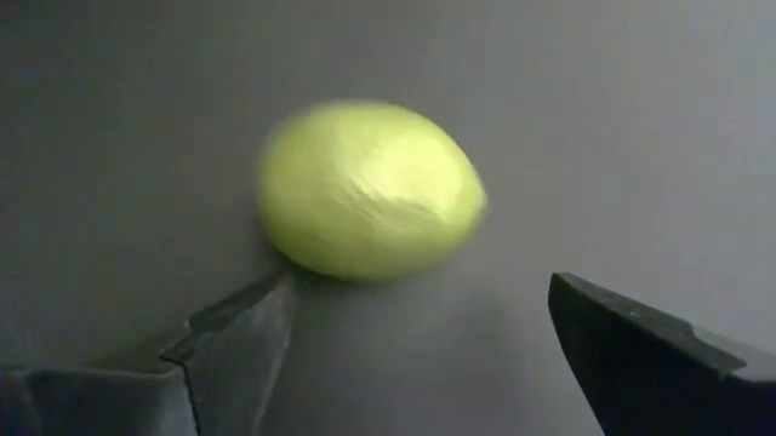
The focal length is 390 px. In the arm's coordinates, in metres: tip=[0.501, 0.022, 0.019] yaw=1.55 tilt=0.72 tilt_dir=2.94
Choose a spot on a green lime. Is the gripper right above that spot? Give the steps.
Green lime: pixel (369, 188)
Going straight down, the gripper lands at: (414, 297)
Offset right in the picture ~ -0.019 m
Offset up in the picture ~ 0.019 m
Picture right, in the arm's axes = (cos(yaw), sin(yaw)) = (cos(1.55), sin(1.55)) = (0.021, 1.000)
Picture up, in the arm's axes = (-sin(yaw), cos(yaw)) = (-1.000, 0.021)
Move = offset right * picture right + offset up * picture up = -0.019 * (0.021, 1.000) + 0.019 * (-1.000, 0.021) = (-0.019, -0.019) m
Target = tip + move = (0.501, 0.022) + (-0.019, -0.019) = (0.482, 0.003) m
Length of the move = sqrt((-0.019)**2 + (-0.019)**2) = 0.027 m
Lined up (within 0.02 m)? 0.027 >= 0.02, so no
